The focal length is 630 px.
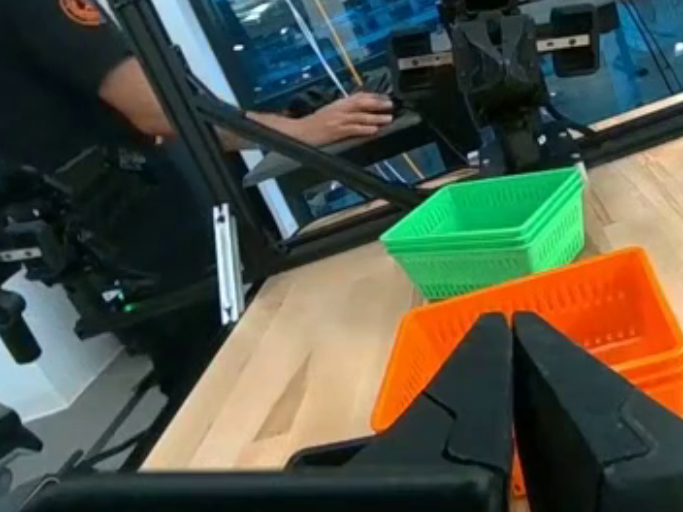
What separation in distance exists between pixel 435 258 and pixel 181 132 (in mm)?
414

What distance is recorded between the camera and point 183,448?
535 millimetres

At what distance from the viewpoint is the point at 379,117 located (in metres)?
1.140

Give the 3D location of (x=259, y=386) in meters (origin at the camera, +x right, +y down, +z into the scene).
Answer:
(-0.069, 0.114, 0.576)

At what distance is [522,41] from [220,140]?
42.0cm

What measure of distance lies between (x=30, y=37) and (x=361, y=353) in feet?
2.357

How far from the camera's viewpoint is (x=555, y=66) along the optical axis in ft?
1.887

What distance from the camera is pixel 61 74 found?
0.968 meters

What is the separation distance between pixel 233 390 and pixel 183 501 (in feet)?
1.878

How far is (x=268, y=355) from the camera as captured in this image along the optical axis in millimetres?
625

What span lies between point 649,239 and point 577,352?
1.560 feet

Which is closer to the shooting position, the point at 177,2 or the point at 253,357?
the point at 253,357

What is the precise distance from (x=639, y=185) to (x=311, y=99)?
1.045 m

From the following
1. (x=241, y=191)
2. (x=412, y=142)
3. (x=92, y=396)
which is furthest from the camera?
(x=92, y=396)

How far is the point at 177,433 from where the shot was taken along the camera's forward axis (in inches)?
22.16

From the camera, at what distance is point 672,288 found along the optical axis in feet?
1.394

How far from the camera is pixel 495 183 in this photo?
581 mm

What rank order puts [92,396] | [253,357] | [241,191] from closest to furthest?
1. [253,357]
2. [241,191]
3. [92,396]

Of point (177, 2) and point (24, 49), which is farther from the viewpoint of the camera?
point (177, 2)

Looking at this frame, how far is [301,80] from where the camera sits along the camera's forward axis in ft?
12.460

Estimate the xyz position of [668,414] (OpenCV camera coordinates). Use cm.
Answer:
(3.6, 1.7, 6.4)

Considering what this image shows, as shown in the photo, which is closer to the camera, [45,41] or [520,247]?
[520,247]

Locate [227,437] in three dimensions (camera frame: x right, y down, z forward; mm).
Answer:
(-86, 142, 523)
